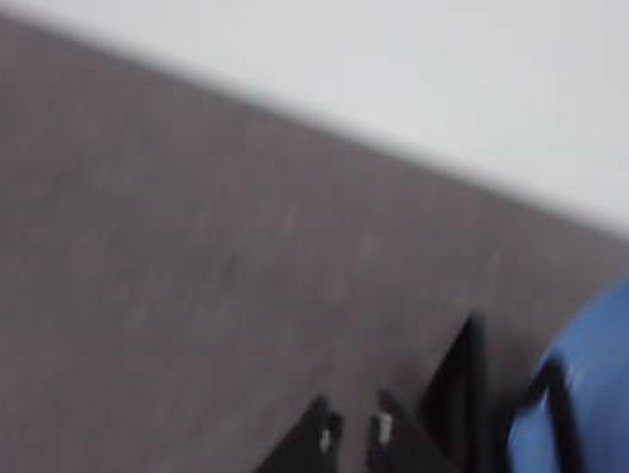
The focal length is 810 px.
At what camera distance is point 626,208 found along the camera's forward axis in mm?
805

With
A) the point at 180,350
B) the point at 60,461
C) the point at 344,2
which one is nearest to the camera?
the point at 60,461

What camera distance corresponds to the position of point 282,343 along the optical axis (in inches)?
20.30

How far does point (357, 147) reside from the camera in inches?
30.97

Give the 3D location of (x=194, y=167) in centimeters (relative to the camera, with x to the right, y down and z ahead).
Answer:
(-9.6, -5.5, 65.4)

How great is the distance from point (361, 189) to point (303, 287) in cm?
17.2

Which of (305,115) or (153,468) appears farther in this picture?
(305,115)

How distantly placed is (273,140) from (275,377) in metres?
0.30

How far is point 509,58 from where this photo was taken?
73.4cm

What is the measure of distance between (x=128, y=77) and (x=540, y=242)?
408 millimetres

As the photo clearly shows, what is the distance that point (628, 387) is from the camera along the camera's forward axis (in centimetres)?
46.1

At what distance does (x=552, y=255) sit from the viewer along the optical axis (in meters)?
0.73

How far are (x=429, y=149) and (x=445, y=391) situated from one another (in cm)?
37.0

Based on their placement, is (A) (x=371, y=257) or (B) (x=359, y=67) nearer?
(A) (x=371, y=257)

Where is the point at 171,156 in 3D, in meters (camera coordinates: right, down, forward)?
(-0.114, -0.064, 0.656)

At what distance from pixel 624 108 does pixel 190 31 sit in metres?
0.41

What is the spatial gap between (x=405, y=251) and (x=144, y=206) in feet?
0.69

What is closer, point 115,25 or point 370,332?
point 370,332

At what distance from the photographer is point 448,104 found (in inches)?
30.34

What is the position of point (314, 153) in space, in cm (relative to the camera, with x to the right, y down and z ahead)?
(0.0, -7.7, 74.5)

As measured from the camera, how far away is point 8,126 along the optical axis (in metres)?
0.62

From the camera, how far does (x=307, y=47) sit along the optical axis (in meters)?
0.76

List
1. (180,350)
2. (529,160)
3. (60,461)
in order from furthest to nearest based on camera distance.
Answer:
(529,160), (180,350), (60,461)
